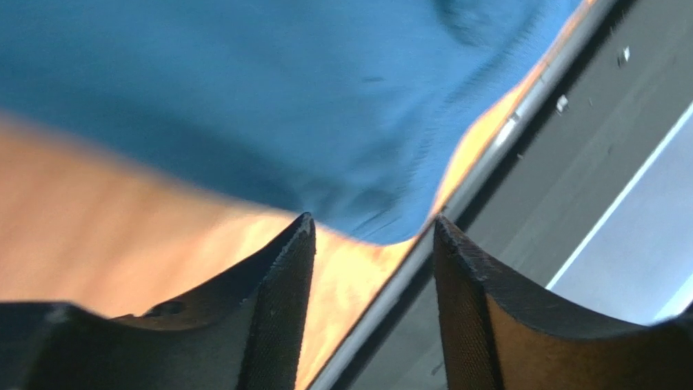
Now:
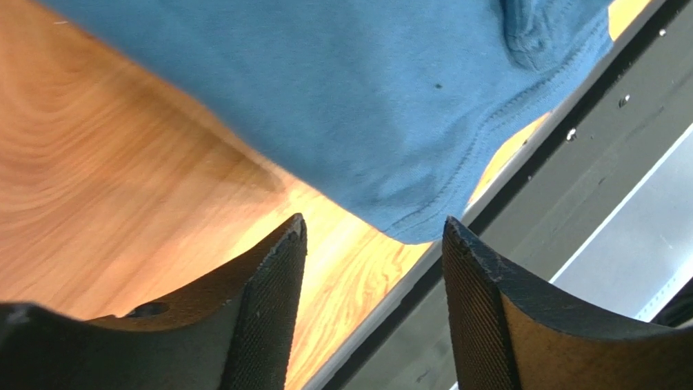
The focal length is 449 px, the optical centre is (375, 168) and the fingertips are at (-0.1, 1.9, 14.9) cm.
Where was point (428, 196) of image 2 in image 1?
[387, 198]
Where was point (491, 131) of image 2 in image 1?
[454, 117]
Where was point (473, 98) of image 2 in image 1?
[420, 86]
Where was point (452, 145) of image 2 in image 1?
[405, 140]
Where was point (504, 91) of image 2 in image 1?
[456, 73]
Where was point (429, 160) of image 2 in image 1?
[383, 159]
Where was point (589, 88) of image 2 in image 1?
[583, 47]
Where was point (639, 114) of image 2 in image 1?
[646, 69]
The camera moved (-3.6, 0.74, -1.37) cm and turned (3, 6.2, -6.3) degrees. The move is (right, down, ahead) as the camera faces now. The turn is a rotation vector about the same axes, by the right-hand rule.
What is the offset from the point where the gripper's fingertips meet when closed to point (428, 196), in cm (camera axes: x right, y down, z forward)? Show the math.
In image 1: (387, 198)
Lens distortion: small
Without the rotation = (387, 198) rotated by (-3, -6.2, 6.3) degrees = (334, 220)
Parallax in x = 334 - 428 = -94 px
Pixels from centre = 334 - 375 = -41 px
Depth = (focal length * move right - pixels from centre * move ahead) / parallax = (449 * (-3.6) - (-41) * (-1.37)) / (-94) = (-1616.4 - 56.17) / (-94) = -1672.57 / (-94) = 17.8 cm
Right of the camera = (x - centre x) * depth / focal length = (428 - 375) * 17.8 / 449 = 2.1 cm
Down from the camera = (y - centre y) * depth / focal length = (196 - 168) * 17.8 / 449 = 1.1 cm
From the fingertips = (right, down, depth) - fingertips = (2.1, 1.1, 17.8) - (-0.1, 1.9, 14.9) = (2.2, -0.8, 2.9) cm
Between the fingers? no
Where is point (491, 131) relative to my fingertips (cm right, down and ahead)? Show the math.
In image 1: (454, 117)
Lens distortion: small
Without the rotation = (454, 117) rotated by (-3, -6.2, 6.3) degrees = (408, 147)
Parallax in x = 408 - 491 = -83 px
Pixels from centre = 408 - 375 = 33 px
Depth = (focal length * move right - pixels from centre * move ahead) / parallax = (449 * (-3.6) - 33 * (-1.37)) / (-83) = (-1616.4 - (-45.21)) / (-83) = -1571.19 / (-83) = 18.9 cm
Right of the camera = (x - centre x) * depth / focal length = (491 - 375) * 18.9 / 449 = 4.9 cm
Down from the camera = (y - centre y) * depth / focal length = (131 - 168) * 18.9 / 449 = -1.6 cm
From the fingertips = (right, down, depth) - fingertips = (4.9, -1.6, 18.9) - (-0.1, 1.9, 14.9) = (5.0, -3.5, 4.0) cm
Between the fingers? no
